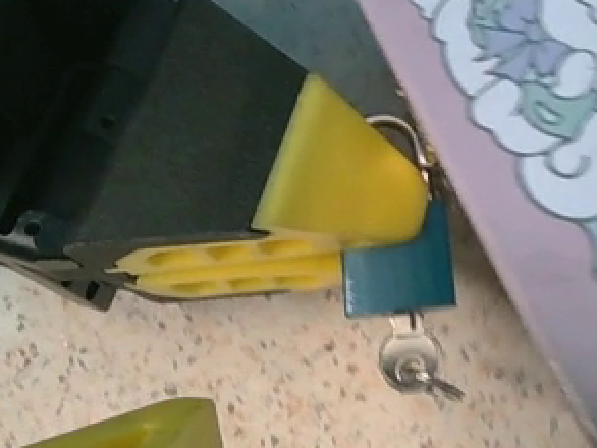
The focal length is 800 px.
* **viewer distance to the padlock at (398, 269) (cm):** 17
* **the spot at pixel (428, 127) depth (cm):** 15
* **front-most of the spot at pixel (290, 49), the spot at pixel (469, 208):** spot at pixel (469, 208)
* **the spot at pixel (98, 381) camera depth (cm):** 25
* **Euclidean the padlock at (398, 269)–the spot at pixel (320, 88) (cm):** 4
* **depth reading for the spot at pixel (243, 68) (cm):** 17
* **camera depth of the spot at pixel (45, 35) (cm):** 17
